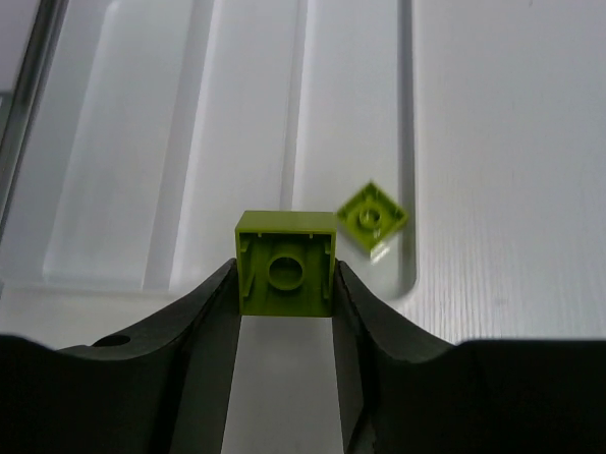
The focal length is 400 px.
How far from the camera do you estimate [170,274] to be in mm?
268

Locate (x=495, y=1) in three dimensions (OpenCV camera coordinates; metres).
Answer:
(0.140, -0.164, 0.285)

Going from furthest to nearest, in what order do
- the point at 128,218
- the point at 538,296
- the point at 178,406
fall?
the point at 128,218 → the point at 538,296 → the point at 178,406

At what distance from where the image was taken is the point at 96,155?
0.307 meters

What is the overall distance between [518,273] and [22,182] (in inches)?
13.20

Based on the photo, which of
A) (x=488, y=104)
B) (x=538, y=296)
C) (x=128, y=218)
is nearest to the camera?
(x=538, y=296)

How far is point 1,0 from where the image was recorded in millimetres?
369

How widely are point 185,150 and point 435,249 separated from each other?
188 mm

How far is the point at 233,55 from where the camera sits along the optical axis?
0.310 meters

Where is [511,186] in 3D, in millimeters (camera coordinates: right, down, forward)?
(131, -25, 248)

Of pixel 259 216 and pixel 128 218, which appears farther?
pixel 128 218

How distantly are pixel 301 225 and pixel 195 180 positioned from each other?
6.95 inches

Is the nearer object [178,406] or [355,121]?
[178,406]

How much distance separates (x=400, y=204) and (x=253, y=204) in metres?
0.098

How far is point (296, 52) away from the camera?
30.0 cm

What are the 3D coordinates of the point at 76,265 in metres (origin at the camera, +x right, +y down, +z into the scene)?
(-0.161, 0.027, 0.283)

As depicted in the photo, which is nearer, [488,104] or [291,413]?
[291,413]

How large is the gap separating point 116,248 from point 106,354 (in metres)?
0.240

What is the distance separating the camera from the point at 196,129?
0.976 feet

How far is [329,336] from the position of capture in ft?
0.799

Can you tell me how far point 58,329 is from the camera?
277 millimetres

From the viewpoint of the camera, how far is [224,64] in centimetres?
30.9

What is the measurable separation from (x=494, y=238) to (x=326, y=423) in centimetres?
14.9
